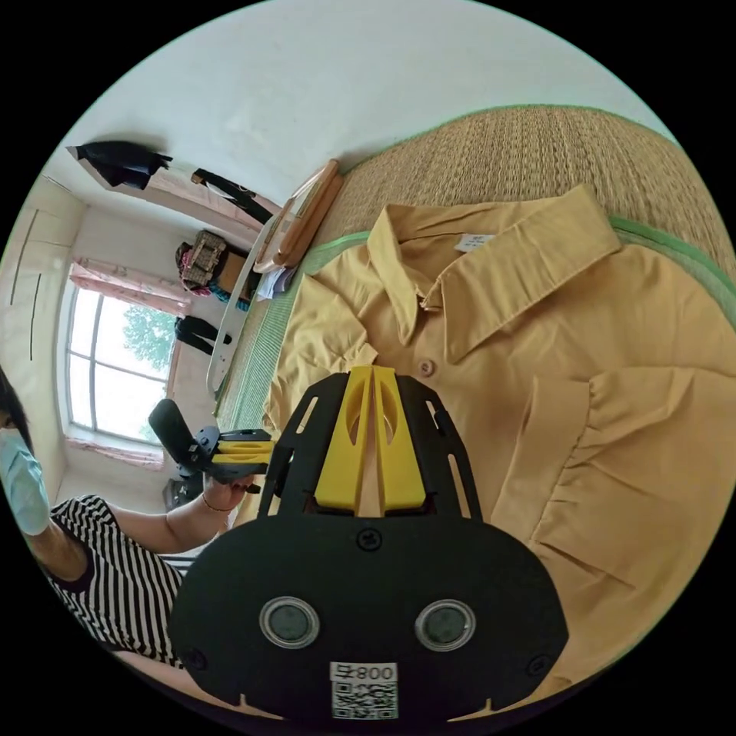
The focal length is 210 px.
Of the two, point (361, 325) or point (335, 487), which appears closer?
point (335, 487)

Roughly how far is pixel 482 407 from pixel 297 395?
0.970ft

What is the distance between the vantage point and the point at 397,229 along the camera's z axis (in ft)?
0.82

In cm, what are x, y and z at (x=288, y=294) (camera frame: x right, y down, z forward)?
(-22.8, -20.8, 56.9)

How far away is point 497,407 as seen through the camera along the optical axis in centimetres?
14.7

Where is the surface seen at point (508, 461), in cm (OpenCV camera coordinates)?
(10.4, 6.8, 12.9)

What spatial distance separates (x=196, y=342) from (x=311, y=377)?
3.42 m

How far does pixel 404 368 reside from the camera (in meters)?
0.22

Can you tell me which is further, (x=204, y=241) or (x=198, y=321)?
(x=198, y=321)

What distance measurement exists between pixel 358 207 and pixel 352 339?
1.096 ft

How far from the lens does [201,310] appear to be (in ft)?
8.24

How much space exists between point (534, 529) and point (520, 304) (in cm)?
16.4

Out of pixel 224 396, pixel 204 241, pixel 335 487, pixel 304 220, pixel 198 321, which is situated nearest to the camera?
pixel 335 487

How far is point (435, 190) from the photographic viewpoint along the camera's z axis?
9.64 inches

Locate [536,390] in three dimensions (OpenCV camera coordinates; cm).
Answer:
(12.5, 1.6, 13.0)

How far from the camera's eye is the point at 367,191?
38.8 cm

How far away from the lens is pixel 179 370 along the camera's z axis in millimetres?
2631

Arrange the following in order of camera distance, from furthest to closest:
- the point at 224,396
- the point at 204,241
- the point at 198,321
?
the point at 198,321 > the point at 204,241 > the point at 224,396

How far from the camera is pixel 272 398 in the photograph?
42.2 cm

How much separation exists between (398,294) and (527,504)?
0.749 feet

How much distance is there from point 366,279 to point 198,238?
254.4 centimetres

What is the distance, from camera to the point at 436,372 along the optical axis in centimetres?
19.5

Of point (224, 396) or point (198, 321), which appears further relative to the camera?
point (198, 321)
